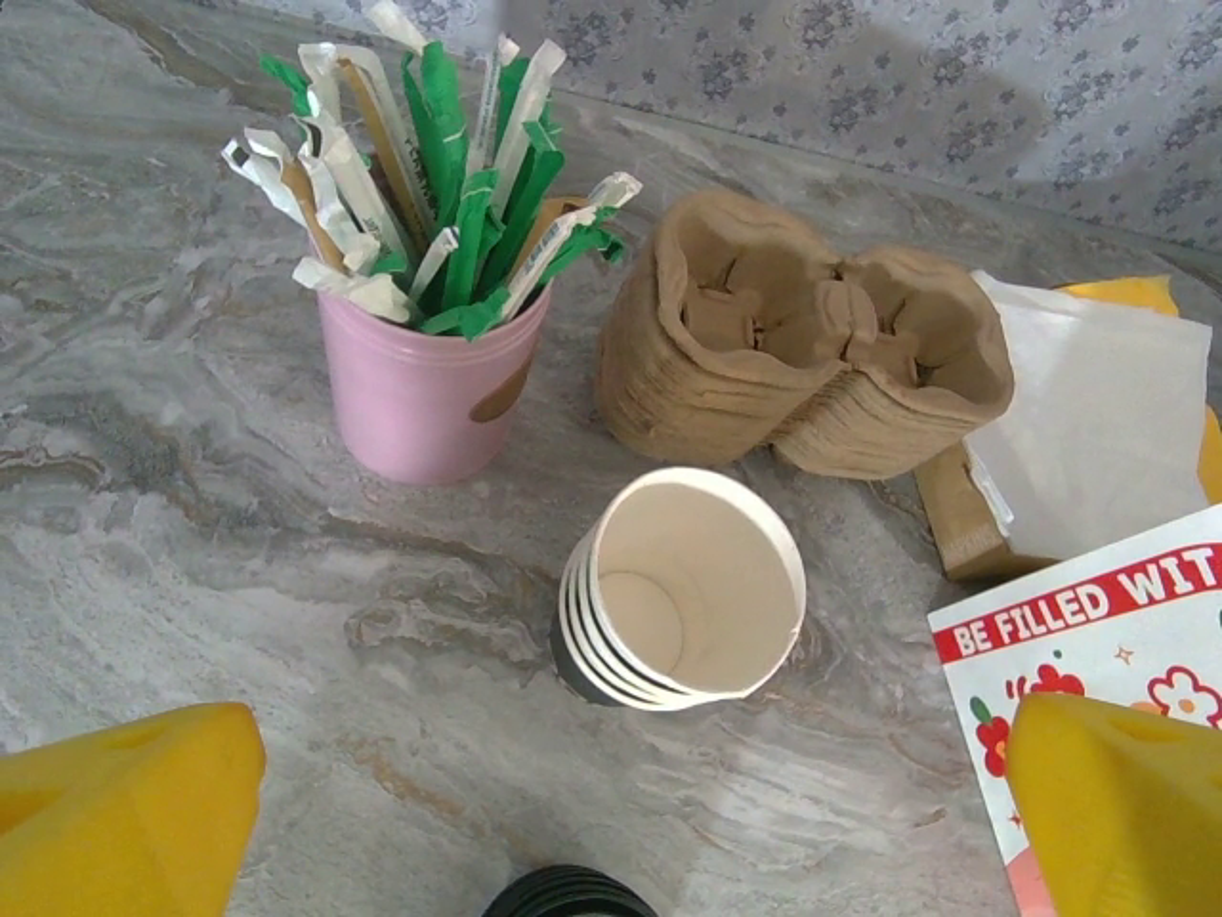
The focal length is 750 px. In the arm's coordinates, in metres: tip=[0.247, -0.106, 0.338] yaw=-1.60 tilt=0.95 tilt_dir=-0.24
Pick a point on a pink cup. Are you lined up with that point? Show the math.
Pink cup: pixel (426, 402)
Going straight down, the gripper lands at: (450, 814)
Error right in the picture ≈ -0.036 m
Error up in the picture ≈ 0.171 m
Picture right, in the arm's axes = (cos(yaw), sin(yaw)) = (cos(-1.60), sin(-1.60)) = (-0.029, -1.000)
Picture up, in the arm's axes = (-sin(yaw), cos(yaw)) = (1.000, -0.029)
Move = error right × picture right + error up × picture up = -0.036 × (-0.029, -1.000) + 0.171 × (1.000, -0.029) = (0.172, 0.031) m
Goal = tip + move = (0.247, -0.106) + (0.172, 0.031) = (0.419, -0.075) m
Distance to move = √(0.172² + 0.031²) = 0.175 m
Lined up (within 0.02 m)? 0.175 ≥ 0.02, so no
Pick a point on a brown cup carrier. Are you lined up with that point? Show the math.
Brown cup carrier: pixel (850, 367)
Going straight down, the gripper lands at: (450, 814)
Error right in the picture ≈ 0.168 m
Error up in the picture ≈ 0.203 m
Picture right, in the arm's axes = (cos(yaw), sin(yaw)) = (cos(-1.60), sin(-1.60)) = (-0.029, -1.000)
Picture up, in the arm's axes = (-sin(yaw), cos(yaw)) = (1.000, -0.029)
Move = error right × picture right + error up × picture up = 0.168 × (-0.029, -1.000) + 0.203 × (1.000, -0.029) = (0.198, -0.174) m
Goal = tip + move = (0.247, -0.106) + (0.198, -0.174) = (0.445, -0.280) m
Distance to move = √(0.198² + (-0.174)²) = 0.264 m
Lined up (within 0.02 m)? 0.264 ≥ 0.02, so no
